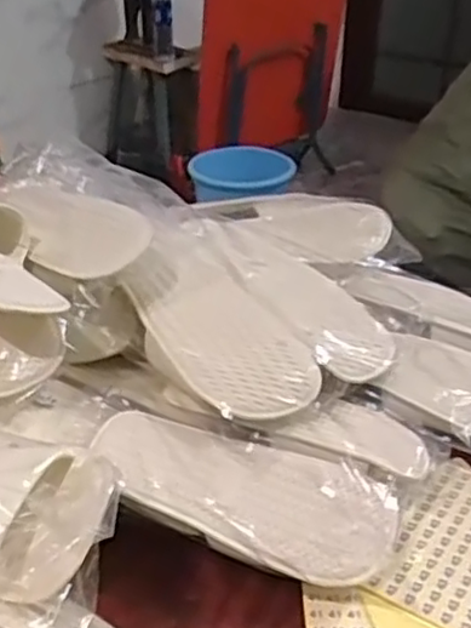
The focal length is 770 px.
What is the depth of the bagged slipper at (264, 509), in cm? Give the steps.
Opposite edges: (91, 447), (400, 525)
True size across the view: about 24.7 cm
Size in pixels = sqrt((400 - 91)^2 + (525 - 447)^2) = 319 px
Depth = focal length * true size / size in pixels = 770 * 24.7 / 319 = 59.6 cm
